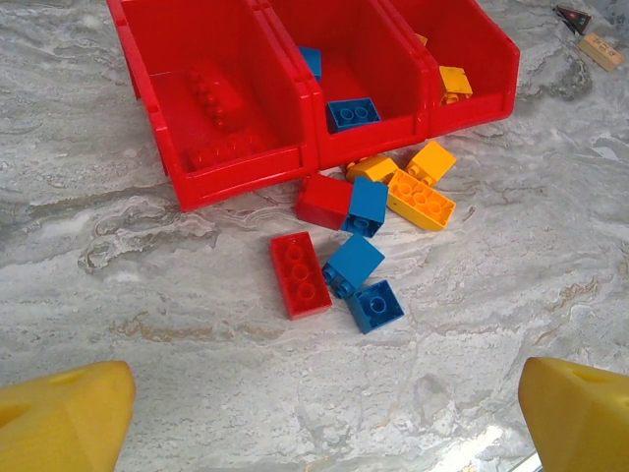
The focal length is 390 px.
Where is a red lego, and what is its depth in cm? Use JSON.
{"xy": [296, 263], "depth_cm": 30.5}
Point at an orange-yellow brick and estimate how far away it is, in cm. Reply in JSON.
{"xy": [414, 201], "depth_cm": 35.3}
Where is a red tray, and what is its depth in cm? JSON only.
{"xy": [234, 100], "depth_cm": 34.4}
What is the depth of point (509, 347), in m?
0.33
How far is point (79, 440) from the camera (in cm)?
7.4
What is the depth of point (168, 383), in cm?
26.8
